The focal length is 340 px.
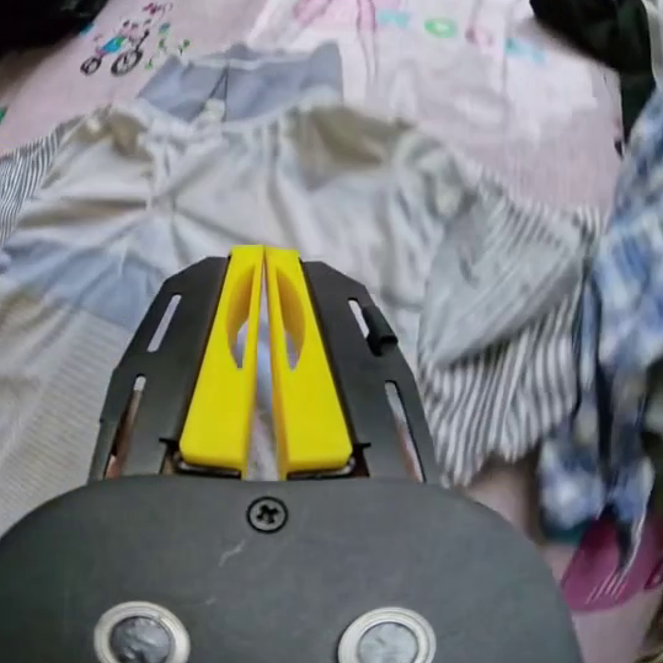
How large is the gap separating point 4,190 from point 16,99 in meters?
0.227

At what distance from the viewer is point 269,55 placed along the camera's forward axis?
276 mm

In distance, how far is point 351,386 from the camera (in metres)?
0.077

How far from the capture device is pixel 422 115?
0.259 meters

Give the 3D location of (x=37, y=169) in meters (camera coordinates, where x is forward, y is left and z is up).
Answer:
(0.278, 0.350, 0.179)

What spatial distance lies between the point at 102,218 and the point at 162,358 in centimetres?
27.0

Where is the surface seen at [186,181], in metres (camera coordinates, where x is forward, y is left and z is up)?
(0.245, 0.118, 0.120)

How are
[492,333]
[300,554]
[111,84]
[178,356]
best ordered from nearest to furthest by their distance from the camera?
[300,554] < [178,356] < [492,333] < [111,84]

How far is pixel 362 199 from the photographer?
0.804 ft

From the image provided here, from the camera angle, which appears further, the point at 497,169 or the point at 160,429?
the point at 497,169

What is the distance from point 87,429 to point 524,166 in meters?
0.416

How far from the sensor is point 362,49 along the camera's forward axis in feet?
0.888

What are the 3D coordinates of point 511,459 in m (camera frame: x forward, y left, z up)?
(0.216, -0.121, -0.089)

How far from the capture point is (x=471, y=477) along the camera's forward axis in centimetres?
22.8

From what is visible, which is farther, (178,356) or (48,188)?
(48,188)

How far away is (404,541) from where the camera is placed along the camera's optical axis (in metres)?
0.052

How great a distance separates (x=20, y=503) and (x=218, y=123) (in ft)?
1.368

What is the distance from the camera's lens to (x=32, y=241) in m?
0.263

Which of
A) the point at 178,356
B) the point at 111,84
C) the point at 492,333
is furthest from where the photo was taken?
the point at 111,84

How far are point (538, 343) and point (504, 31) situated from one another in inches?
13.00

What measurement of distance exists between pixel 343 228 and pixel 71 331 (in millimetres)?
242

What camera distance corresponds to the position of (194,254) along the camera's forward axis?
242 millimetres

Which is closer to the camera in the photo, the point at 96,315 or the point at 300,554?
the point at 300,554
